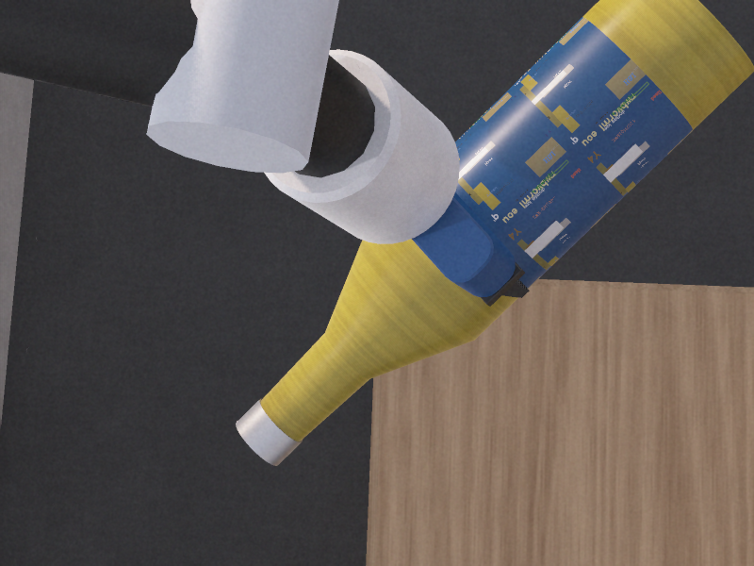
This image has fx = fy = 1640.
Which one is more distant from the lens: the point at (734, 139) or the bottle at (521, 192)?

the point at (734, 139)

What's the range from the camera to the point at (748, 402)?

113.5 cm

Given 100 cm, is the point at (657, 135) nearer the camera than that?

yep

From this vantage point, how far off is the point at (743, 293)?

115.0 cm

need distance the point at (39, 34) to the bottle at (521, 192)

28.4 cm

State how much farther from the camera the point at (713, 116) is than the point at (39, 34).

110.8 cm

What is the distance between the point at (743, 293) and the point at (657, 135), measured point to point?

41.5 cm

